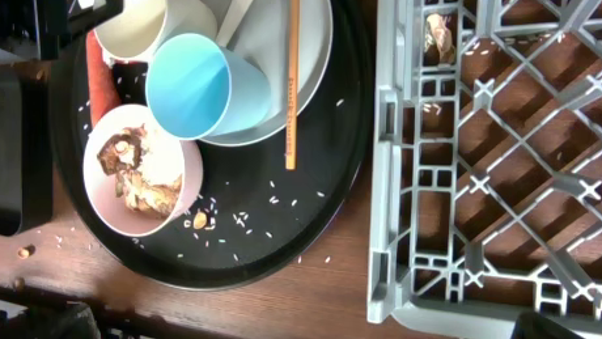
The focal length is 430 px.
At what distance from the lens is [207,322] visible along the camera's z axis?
419 millimetres

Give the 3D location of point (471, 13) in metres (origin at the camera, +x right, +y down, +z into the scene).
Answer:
(0.122, -0.111, 0.305)

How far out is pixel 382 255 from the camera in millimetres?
265

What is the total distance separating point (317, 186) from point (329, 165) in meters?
0.021

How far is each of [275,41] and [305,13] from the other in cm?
3.5

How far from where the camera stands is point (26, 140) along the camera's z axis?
0.461 meters

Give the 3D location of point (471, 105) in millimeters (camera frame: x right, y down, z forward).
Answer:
(123, -46, 307)

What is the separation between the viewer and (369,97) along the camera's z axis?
1.120ft

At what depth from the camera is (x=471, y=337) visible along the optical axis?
301 millimetres

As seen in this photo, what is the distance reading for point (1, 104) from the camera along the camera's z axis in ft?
1.705

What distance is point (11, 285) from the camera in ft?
1.740

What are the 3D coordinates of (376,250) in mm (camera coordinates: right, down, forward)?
(44, 48, 250)

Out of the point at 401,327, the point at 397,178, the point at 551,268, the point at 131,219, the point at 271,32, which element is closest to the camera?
the point at 397,178

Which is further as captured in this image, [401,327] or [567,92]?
[401,327]

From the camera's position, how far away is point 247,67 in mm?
337

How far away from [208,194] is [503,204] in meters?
0.256

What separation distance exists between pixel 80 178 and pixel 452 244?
1.279ft

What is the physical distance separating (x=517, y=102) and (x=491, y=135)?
28mm

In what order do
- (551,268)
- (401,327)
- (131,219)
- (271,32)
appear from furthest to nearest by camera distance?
(131,219)
(271,32)
(401,327)
(551,268)

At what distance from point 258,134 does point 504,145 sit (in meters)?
0.201

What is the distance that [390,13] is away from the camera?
244 mm

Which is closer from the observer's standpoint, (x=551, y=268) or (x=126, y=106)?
(x=551, y=268)
